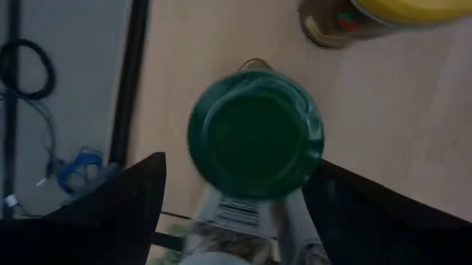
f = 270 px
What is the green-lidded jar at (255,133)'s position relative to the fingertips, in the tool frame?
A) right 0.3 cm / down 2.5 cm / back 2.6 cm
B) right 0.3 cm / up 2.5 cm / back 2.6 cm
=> B
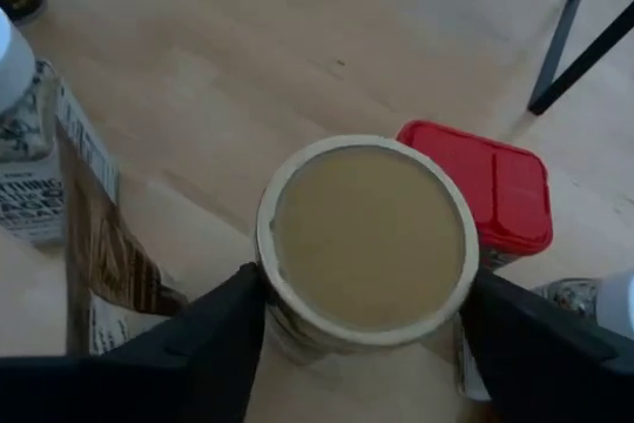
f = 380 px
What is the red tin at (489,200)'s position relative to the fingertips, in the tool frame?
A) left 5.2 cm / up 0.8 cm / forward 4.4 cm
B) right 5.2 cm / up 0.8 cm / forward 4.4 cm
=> B
